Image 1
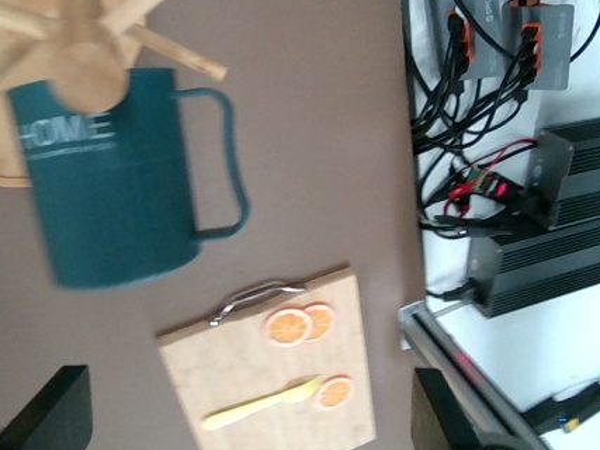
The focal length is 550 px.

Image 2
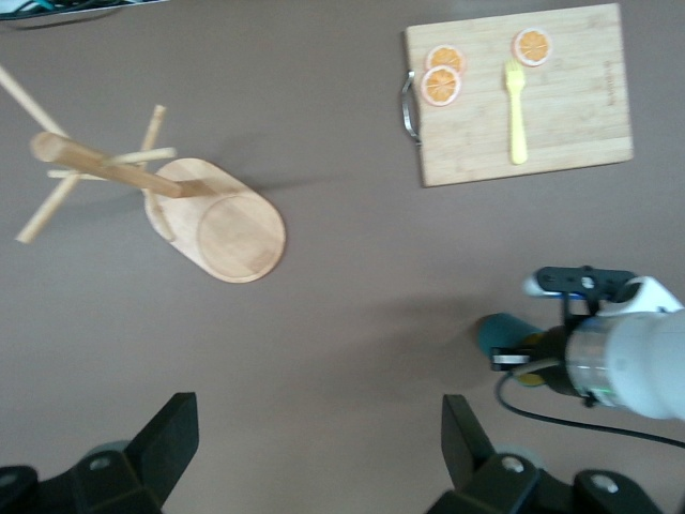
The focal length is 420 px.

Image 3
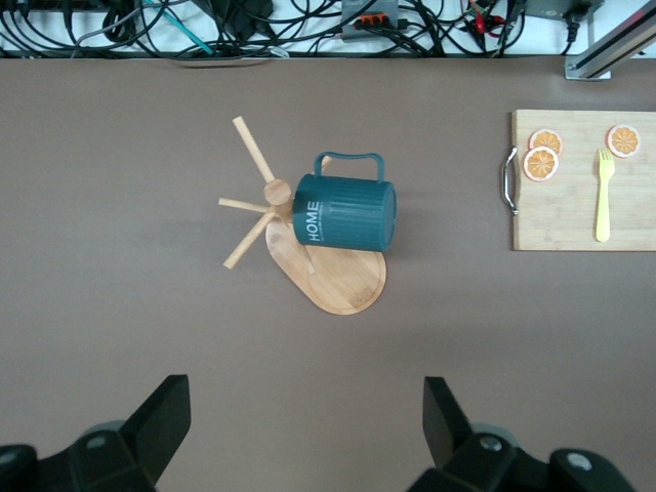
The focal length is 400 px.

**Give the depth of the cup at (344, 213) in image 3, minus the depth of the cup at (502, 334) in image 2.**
-6.8 in

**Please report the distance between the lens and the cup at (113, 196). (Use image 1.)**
approx. 9.5 in

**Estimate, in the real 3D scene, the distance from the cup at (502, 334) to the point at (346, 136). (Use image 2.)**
approx. 14.5 in

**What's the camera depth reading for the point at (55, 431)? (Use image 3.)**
approx. 24.8 in

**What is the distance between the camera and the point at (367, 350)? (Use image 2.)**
approx. 25.5 in

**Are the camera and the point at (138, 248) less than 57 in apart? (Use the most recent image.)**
yes

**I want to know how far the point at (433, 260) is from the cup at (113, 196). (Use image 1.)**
approx. 21.4 in

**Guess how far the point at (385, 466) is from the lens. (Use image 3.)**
approx. 25.8 in

